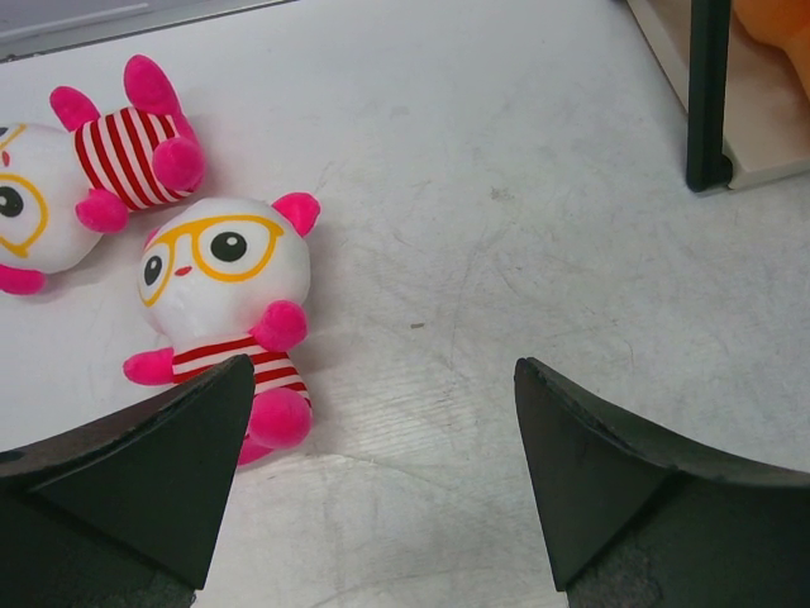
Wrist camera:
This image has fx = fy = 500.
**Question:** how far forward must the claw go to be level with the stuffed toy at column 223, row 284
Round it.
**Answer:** 12cm

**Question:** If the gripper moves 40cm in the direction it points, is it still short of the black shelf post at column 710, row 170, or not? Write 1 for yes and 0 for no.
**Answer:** 0

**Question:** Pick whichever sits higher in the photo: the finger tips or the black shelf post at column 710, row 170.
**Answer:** the black shelf post at column 710, row 170

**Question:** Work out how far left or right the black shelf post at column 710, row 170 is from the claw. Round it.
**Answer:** right 24cm

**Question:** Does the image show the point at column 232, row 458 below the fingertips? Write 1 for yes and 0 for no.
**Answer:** 1

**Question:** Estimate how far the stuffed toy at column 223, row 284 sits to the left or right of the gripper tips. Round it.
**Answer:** left 11cm

